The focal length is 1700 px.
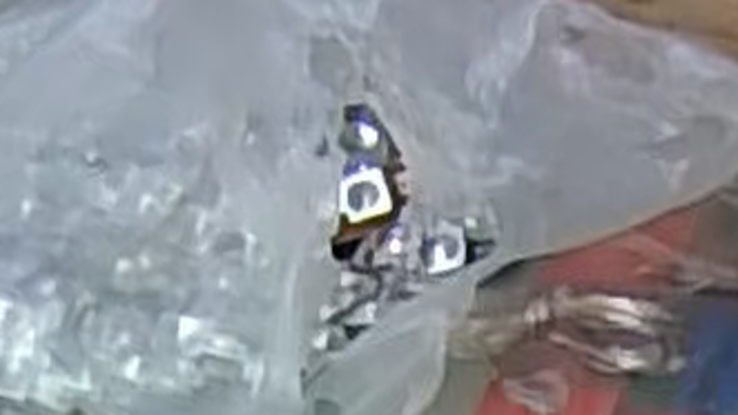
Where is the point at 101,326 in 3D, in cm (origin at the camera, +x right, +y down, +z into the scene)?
(-3.9, 1.7, 24.5)

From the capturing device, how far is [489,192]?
22.5cm

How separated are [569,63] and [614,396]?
4.5 centimetres

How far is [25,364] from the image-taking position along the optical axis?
0.787ft

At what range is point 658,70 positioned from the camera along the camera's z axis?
233mm

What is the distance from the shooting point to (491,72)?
229 mm

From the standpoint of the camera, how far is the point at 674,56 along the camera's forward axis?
234 millimetres

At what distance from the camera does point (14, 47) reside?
259 millimetres

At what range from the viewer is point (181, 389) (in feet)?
0.77

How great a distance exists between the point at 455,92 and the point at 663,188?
3.1 cm

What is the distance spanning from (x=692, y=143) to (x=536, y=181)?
2.2 cm

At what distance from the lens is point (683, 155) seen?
230mm

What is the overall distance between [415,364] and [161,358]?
0.04m

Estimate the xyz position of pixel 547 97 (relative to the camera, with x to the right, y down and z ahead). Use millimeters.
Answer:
(24, -15, 228)

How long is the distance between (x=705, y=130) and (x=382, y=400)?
0.06 m

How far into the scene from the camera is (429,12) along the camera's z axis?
0.23 m

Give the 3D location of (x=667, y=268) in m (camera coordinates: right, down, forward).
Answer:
(0.044, 0.009, 0.256)

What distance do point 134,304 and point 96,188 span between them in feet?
0.08
